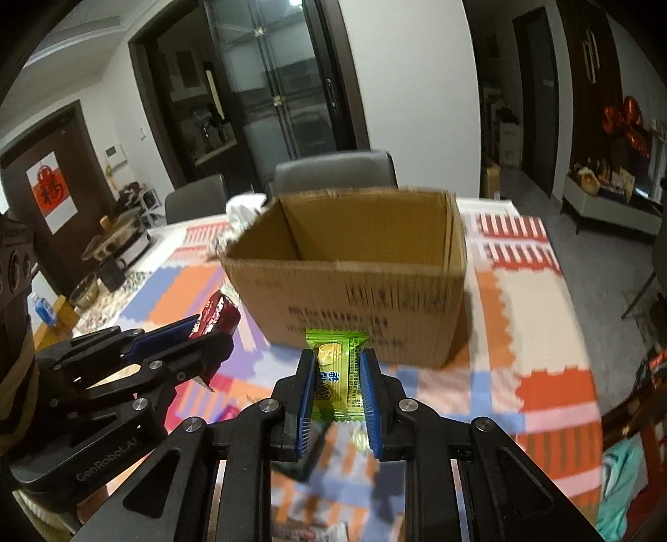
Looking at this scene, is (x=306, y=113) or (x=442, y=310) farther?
(x=306, y=113)

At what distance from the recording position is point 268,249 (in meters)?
0.331

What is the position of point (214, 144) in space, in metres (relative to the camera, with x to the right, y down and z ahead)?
(-1.538, -1.780, 2.592)

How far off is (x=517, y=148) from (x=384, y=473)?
3709 mm

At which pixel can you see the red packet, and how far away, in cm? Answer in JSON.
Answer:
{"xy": [217, 313], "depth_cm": 13.4}

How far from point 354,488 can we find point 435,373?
0.512 ft

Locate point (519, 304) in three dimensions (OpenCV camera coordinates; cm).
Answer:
(26.6, 2.5, 30.7)

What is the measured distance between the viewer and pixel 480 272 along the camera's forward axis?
1.215 ft

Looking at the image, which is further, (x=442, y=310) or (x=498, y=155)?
(x=498, y=155)

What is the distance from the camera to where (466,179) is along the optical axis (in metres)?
1.195

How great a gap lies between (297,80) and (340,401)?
5.229 feet

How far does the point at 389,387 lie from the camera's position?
8.9 cm

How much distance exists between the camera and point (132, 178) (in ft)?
5.480

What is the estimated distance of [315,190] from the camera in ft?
2.325

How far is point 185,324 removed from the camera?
0.136 m

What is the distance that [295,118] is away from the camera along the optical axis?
128.4 cm

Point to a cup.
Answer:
(109, 267)

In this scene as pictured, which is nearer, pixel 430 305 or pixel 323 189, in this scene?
pixel 430 305

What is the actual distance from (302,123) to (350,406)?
1.588m

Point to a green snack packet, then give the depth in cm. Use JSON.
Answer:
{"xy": [337, 371], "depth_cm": 11.4}
